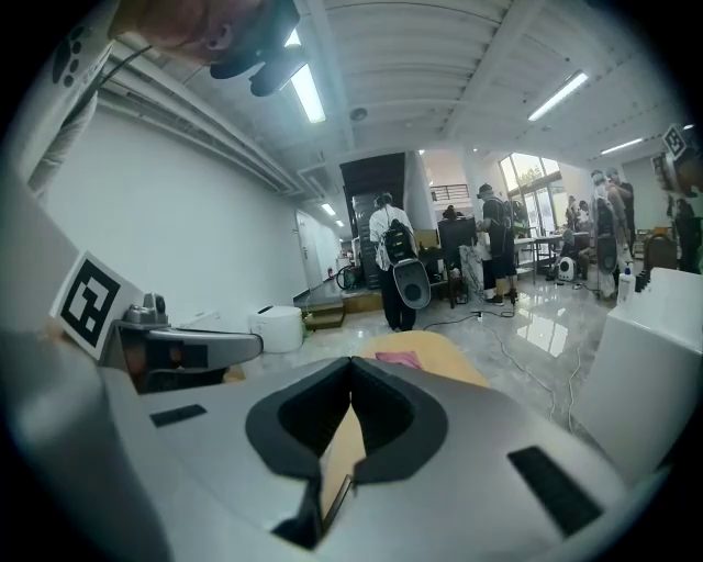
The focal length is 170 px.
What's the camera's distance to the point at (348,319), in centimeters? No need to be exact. 248 cm
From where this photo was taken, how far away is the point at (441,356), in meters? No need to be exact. 0.61 m
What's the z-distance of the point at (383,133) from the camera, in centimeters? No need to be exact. 213 cm
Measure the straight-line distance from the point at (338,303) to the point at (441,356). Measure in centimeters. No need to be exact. 217 cm
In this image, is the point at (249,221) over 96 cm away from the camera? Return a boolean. True
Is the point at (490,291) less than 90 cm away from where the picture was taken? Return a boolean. False
